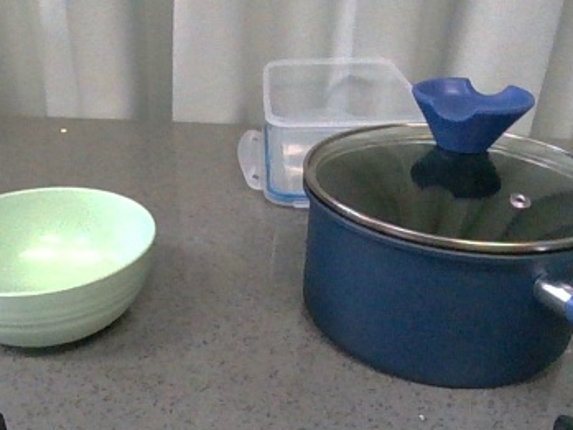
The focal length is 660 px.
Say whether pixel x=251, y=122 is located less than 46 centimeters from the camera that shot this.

nope

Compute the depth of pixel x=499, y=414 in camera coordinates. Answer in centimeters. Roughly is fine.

It's roughly 34 centimeters from the lens.

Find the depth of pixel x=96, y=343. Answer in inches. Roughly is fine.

It's about 14 inches away.

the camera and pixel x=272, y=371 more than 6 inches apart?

yep

